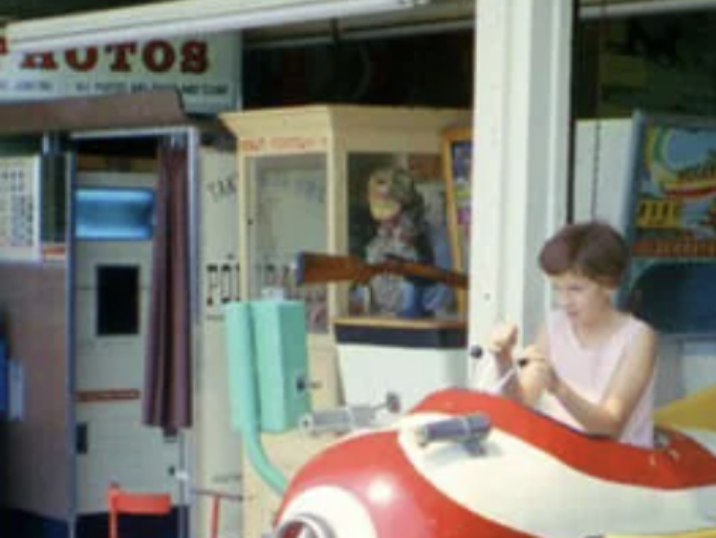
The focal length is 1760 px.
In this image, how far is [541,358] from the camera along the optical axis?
163 inches

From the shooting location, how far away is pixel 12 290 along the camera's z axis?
310 inches

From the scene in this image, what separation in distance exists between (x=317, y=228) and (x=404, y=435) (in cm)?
304

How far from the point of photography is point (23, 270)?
780 cm

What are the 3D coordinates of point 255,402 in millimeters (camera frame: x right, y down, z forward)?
(-292, 381, 5072)

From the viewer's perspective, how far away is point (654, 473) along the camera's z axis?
4.12m

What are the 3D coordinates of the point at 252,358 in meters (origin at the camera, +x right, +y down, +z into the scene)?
(-0.30, 0.26, 5.08)

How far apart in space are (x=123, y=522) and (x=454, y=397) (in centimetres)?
411

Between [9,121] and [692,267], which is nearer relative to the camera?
[692,267]

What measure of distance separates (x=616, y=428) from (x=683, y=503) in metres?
0.25

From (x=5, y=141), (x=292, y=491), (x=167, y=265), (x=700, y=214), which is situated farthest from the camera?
(x=5, y=141)

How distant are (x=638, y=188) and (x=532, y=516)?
2.09 meters

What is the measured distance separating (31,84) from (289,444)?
9.99ft

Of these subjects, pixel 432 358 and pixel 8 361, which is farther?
pixel 8 361

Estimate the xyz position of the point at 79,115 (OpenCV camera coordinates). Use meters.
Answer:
(-1.14, -0.63, 7.34)

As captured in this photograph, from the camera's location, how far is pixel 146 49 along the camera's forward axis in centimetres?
782

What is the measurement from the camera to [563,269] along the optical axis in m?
4.31

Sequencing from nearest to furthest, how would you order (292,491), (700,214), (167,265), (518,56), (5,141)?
(292,491) < (518,56) < (700,214) < (167,265) < (5,141)

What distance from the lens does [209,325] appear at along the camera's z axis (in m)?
6.87

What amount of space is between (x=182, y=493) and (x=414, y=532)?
3.43m

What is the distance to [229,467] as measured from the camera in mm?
6843

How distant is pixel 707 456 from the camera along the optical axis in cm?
440

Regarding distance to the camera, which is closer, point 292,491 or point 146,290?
point 292,491
